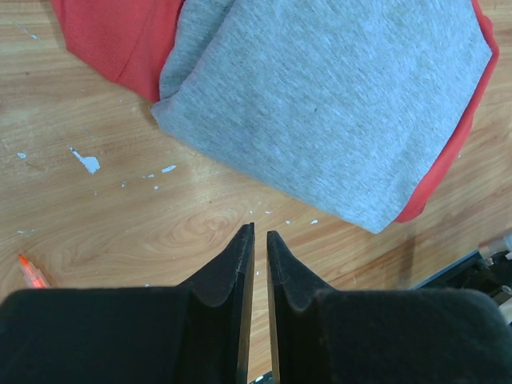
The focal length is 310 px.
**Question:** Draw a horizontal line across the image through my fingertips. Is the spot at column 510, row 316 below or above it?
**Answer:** below

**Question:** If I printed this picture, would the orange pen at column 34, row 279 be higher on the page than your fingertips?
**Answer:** no

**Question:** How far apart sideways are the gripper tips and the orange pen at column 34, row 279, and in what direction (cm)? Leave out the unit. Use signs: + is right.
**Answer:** -11.7

